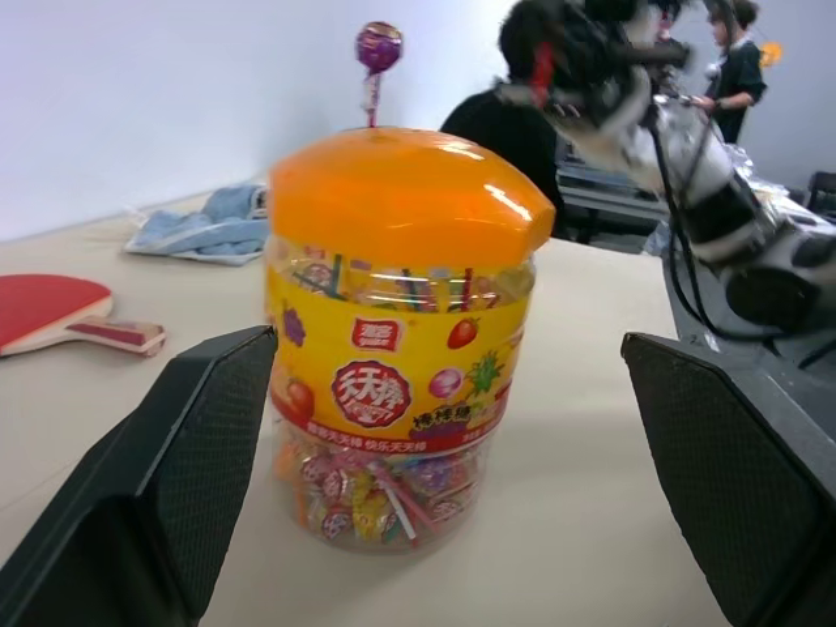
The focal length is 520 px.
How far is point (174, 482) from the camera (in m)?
0.061
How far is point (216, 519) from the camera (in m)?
0.072
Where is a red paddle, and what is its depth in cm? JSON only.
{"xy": [68, 307], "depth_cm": 41.3}
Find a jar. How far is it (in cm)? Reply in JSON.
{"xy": [408, 231], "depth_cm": 18.8}
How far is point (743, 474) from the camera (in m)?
0.066
